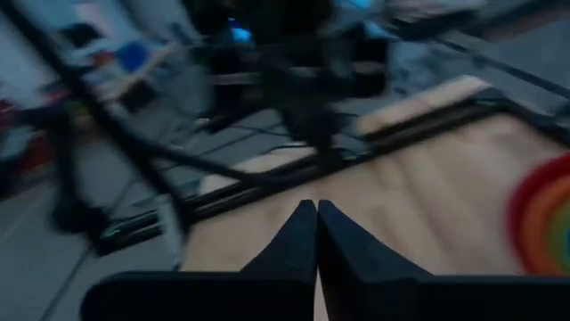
Query: At what distance from the camera does the spot at [128, 133] appear? Answer in cm.
Result: about 54.9 centimetres
Query: Q: distance between the spot at [485, 200] and the spot at [410, 110]? Answer in cm.
Result: about 28.4 centimetres
Query: depth of the spot at [316, 231]
Answer in cm.
Result: about 8.0 centimetres
